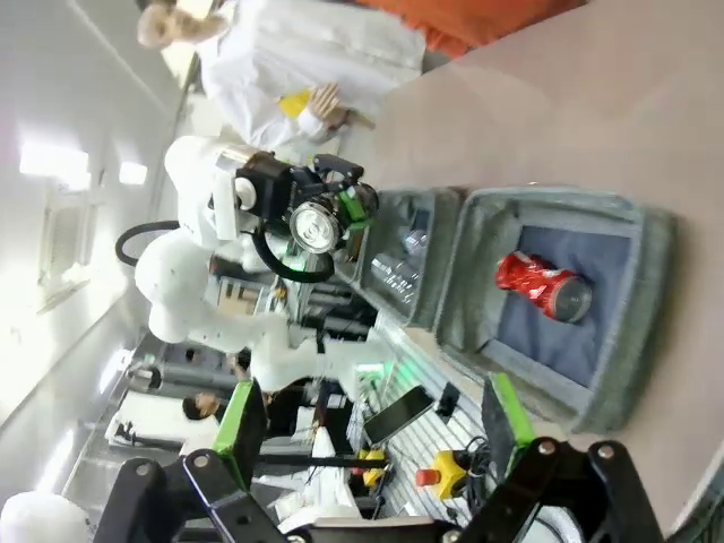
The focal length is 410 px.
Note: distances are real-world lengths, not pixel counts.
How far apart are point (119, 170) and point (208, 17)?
3282mm

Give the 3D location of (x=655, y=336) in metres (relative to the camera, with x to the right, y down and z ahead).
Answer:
(0.278, 0.053, 0.315)

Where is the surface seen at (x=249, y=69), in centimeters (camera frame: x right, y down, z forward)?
(-36.5, -67.9, 116.4)

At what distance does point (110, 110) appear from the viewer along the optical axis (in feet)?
10.315

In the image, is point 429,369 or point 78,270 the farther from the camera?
point 78,270

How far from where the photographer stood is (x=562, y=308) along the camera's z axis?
0.400 metres

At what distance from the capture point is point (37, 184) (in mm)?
2151

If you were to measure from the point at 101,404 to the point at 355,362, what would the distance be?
399.3 cm

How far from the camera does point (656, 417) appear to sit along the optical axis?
0.967 feet

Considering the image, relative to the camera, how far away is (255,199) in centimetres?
49.1

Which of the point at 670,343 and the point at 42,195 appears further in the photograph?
the point at 42,195

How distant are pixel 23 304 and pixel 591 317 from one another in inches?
121.93

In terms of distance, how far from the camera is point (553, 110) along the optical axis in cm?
49.6

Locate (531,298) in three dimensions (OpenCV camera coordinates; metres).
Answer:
(0.194, 0.021, 0.445)

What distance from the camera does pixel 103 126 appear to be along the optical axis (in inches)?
121.22

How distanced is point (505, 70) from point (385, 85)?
68.0 cm

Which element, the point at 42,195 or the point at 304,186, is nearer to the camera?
the point at 304,186

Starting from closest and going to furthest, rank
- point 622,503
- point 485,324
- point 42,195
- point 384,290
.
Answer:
point 622,503, point 485,324, point 384,290, point 42,195

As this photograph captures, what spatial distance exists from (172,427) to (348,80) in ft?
12.256

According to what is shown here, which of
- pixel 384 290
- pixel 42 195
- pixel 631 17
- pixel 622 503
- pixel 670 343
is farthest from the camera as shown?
pixel 42 195

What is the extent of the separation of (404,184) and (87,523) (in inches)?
35.59

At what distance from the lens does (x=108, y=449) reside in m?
3.239

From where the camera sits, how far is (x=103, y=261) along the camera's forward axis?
11.714ft
